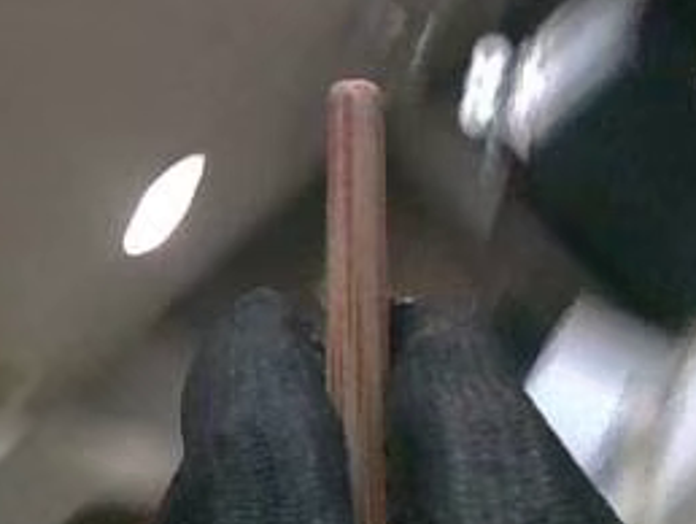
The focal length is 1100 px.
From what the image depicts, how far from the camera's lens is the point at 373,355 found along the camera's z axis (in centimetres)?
8.6

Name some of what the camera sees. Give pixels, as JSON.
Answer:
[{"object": "thin wooden stick", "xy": [357, 214]}]

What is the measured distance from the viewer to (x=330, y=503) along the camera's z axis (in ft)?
0.220

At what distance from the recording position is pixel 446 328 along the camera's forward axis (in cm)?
8.9

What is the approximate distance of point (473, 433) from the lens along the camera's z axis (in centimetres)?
7.2

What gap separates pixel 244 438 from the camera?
0.234 ft
